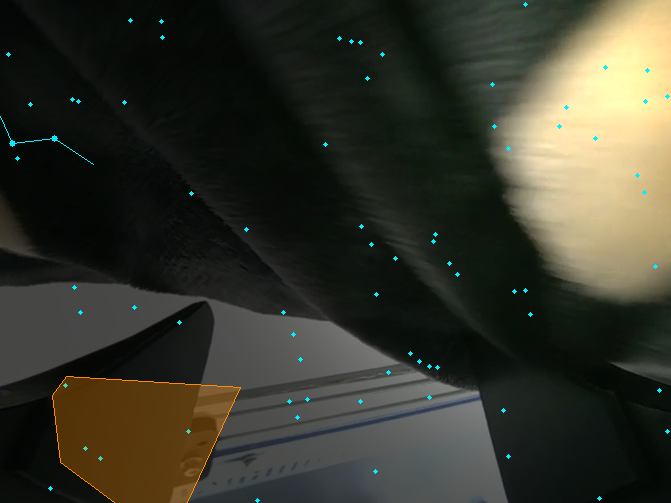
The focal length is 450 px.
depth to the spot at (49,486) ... 6.8 centimetres
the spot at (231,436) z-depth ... 30.8 centimetres
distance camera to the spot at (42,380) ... 8.3 centimetres
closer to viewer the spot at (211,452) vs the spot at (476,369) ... The spot at (476,369)
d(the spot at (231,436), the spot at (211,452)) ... 1.6 centimetres
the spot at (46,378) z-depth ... 8.5 centimetres
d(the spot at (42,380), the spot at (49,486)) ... 2.3 centimetres
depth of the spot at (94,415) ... 7.9 centimetres
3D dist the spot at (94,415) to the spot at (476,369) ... 10.3 centimetres
